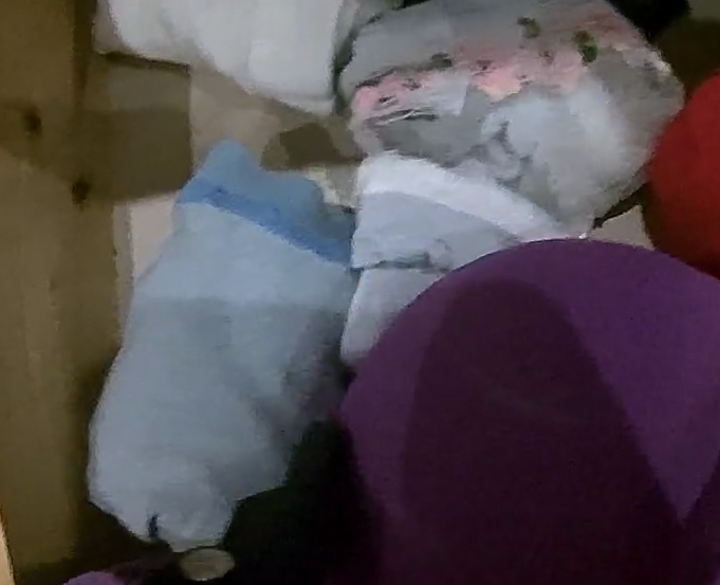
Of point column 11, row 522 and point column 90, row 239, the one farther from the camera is point column 90, row 239.
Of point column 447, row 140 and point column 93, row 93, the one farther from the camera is point column 93, row 93.
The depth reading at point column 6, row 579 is 12.1 cm.
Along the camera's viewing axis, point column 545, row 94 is 13.2 cm out.
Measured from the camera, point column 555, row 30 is 12.9 cm away.
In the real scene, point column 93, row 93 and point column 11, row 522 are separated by 12.5 cm, point to point.
